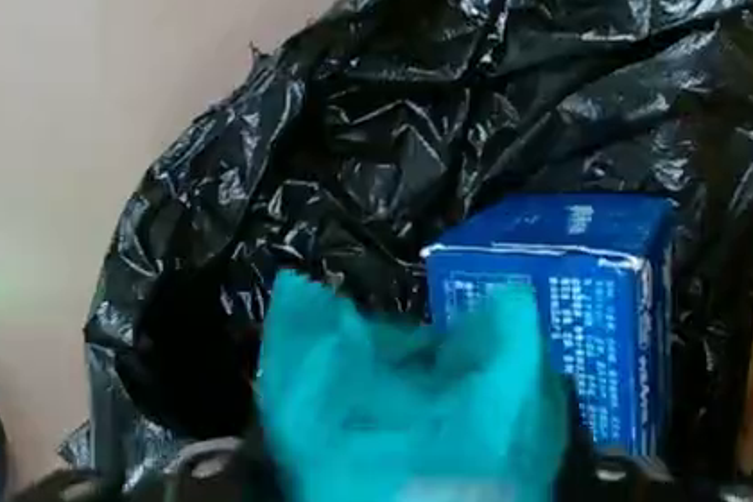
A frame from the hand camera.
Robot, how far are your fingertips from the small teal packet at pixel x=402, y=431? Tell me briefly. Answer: About 4.1 centimetres.
